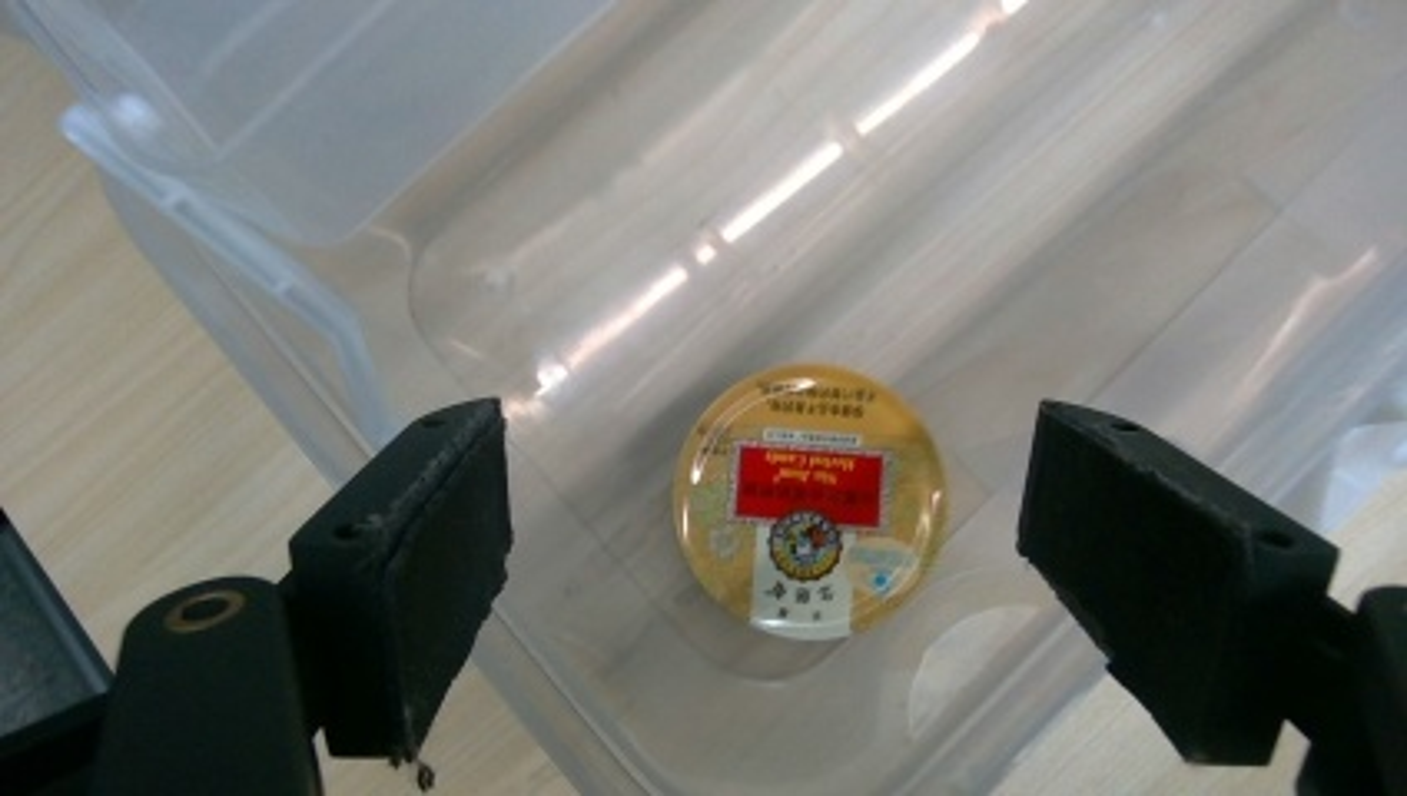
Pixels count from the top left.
1. Please work out how wide the tin is.
A: 1.6 cm
B: 14.1 cm
C: 6.8 cm
D: 3.3 cm
C
